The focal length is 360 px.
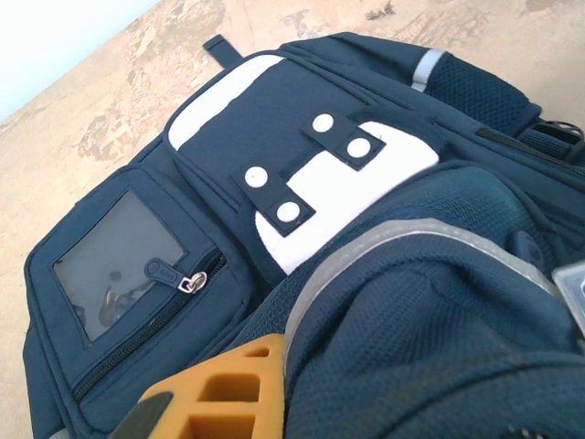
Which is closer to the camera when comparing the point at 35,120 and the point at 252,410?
the point at 252,410

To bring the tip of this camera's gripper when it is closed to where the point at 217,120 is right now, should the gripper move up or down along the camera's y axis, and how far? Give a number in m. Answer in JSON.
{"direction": "up", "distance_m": 0.106}

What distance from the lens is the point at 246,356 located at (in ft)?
0.253

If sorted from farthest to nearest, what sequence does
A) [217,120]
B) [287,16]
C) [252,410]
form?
1. [287,16]
2. [217,120]
3. [252,410]

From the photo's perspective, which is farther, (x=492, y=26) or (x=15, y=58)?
(x=15, y=58)

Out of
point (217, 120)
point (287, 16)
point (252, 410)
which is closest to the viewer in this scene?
point (252, 410)

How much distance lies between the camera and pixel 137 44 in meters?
0.453

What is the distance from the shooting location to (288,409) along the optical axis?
63 mm

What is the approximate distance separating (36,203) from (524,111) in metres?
0.452

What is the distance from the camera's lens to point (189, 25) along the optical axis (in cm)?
44.2

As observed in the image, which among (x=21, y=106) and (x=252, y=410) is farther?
(x=21, y=106)

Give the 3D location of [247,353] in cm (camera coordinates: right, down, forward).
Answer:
(-0.9, 2.9, 7.9)

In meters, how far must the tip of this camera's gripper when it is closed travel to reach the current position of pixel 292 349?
0.020

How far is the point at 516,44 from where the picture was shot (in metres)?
0.313

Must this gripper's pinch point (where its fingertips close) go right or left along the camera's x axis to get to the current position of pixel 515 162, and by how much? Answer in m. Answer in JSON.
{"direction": "right", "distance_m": 0.114}

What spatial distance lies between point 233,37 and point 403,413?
436 mm

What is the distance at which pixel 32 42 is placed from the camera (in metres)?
0.448

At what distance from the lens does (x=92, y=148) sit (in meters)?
0.396

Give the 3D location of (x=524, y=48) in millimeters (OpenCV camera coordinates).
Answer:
(205, -149, 309)

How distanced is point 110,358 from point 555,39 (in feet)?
1.380

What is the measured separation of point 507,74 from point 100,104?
43.0 centimetres

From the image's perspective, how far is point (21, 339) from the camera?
319 mm

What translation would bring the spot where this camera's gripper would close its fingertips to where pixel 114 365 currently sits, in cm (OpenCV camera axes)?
(-10.5, 5.1, 11.6)

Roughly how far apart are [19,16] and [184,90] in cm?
22.9

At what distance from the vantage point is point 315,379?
2.60 inches

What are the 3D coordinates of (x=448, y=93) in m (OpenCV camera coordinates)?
(0.101, -0.080, 0.226)

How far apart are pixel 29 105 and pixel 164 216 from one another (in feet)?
1.185
